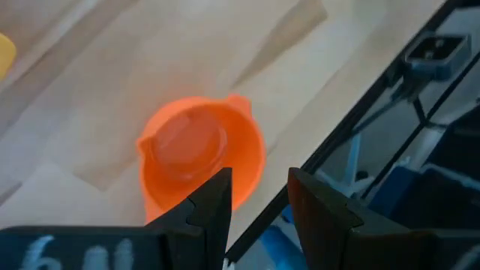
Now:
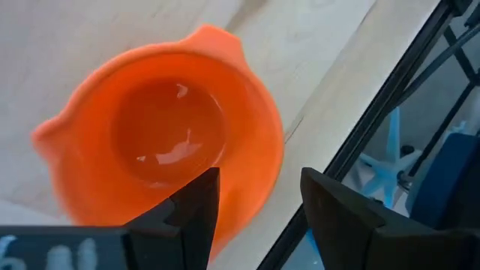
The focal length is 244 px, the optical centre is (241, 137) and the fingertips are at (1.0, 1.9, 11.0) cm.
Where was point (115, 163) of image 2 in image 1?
[156, 159]
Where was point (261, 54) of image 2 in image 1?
[257, 98]
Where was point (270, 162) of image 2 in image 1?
[255, 168]
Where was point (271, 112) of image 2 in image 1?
[260, 139]
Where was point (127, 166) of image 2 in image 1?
[161, 163]
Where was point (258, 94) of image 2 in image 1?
[253, 130]
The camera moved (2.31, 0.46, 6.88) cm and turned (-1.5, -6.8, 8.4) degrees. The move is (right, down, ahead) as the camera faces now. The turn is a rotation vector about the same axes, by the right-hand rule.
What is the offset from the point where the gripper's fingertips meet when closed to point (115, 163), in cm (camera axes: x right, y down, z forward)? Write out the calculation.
In image 1: (156, 159)
Lens distortion: small
Corrected for the turn = (156, 159) rotated by (1.5, 6.8, -8.4) degrees = (191, 162)
Disparity in x = 191 - 115 = 76 px
Pixels from centre = 191 - 241 = -50 px
Depth = (focal length * move right - pixels from centre * move ahead) / disparity = (244 * 2.31 - (-50) * 6.88) / 76 = (563.64 - (-344)) / 76 = 907.64 / 76 = 11.9 cm
Right of the camera = (x - centre x) * depth / focal length = (115 - 241) * 11.9 / 244 = -6.1 cm
Down from the camera = (y - centre y) * depth / focal length = (163 - 137) * 11.9 / 244 = 1.3 cm
From the fingertips = (right, down, depth) - fingertips = (-6.1, 1.3, 11.9) - (1.0, 1.9, 11.0) = (-7.1, -0.6, 0.9) cm
If I closed now, would that point be between the fingertips? no
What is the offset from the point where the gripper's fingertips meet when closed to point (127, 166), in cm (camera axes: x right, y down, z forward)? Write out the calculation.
In image 1: (161, 163)
Lens distortion: small
Corrected for the turn = (161, 163) rotated by (1.5, 6.8, -8.4) degrees = (196, 165)
Disparity in x = 196 - 127 = 69 px
Pixels from centre = 196 - 241 = -45 px
Depth = (focal length * move right - pixels from centre * move ahead) / disparity = (244 * 2.31 - (-45) * 6.88) / 69 = (563.64 - (-309.6)) / 69 = 873.24 / 69 = 12.7 cm
Right of the camera = (x - centre x) * depth / focal length = (127 - 241) * 12.7 / 244 = -5.9 cm
Down from the camera = (y - centre y) * depth / focal length = (166 - 137) * 12.7 / 244 = 1.5 cm
From the fingertips = (right, down, depth) - fingertips = (-5.9, 1.5, 12.7) - (1.0, 1.9, 11.0) = (-6.9, -0.4, 1.7) cm
If I closed now, would that point be between the fingertips? no
